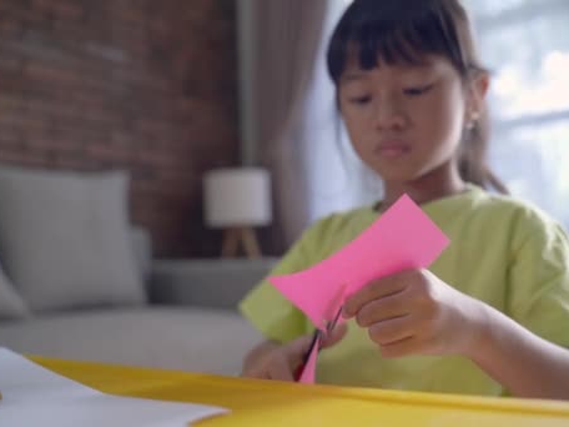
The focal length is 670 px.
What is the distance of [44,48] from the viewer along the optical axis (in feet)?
9.05

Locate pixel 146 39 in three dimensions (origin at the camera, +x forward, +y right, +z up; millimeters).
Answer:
(3214, -654, 828)

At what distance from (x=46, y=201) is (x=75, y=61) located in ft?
2.89

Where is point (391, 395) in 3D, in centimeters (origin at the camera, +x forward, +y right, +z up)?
(38, 6, -10)

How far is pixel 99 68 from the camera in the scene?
2964mm

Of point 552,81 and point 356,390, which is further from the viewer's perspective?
point 552,81

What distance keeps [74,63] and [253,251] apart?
3.71 ft

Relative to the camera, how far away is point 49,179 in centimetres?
232

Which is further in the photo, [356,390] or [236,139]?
[236,139]

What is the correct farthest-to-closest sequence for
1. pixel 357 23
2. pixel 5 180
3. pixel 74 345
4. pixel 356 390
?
pixel 5 180, pixel 74 345, pixel 357 23, pixel 356 390

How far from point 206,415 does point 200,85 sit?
10.7ft

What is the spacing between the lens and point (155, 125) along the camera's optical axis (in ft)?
10.6

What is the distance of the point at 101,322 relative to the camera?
1.83 metres

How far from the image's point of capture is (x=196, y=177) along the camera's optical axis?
136 inches

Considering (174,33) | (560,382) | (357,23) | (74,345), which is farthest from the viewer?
(174,33)

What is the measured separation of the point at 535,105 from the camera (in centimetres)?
247

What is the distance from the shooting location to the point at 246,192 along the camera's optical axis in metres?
3.03

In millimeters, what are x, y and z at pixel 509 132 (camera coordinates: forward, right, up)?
(2554, 878, 314)

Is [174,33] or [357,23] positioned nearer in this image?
[357,23]

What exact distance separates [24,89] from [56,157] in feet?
0.97

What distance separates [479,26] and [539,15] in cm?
26

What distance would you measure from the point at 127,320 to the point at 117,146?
1.33 meters

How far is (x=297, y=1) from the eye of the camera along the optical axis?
3238 mm
